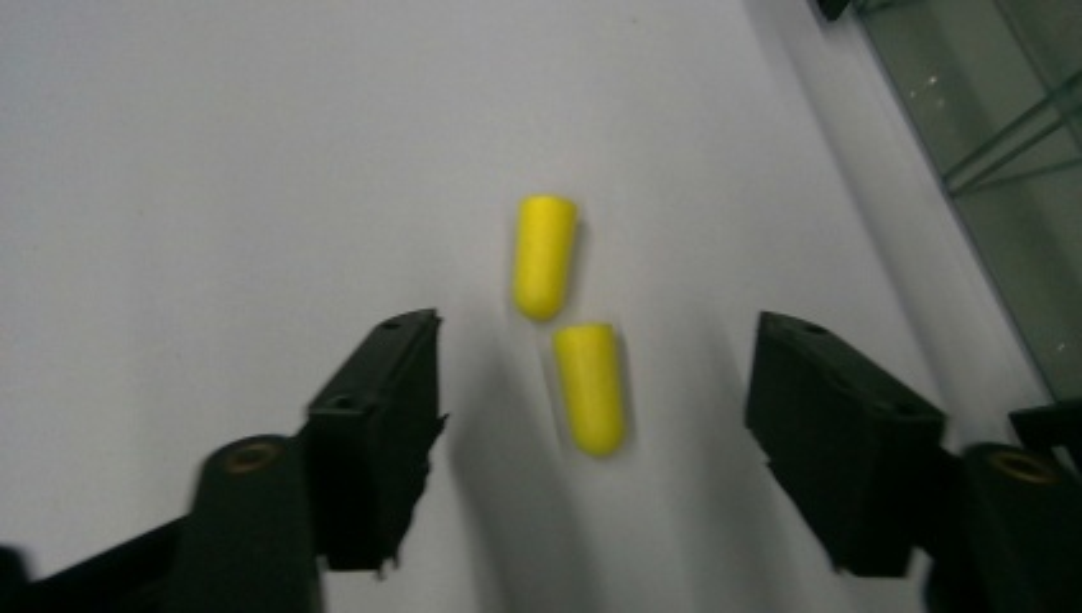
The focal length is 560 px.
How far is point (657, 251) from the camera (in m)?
0.119
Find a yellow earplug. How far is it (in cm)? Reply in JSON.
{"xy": [547, 213], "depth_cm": 11.0}
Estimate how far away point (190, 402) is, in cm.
11.7
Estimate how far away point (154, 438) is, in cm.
11.6
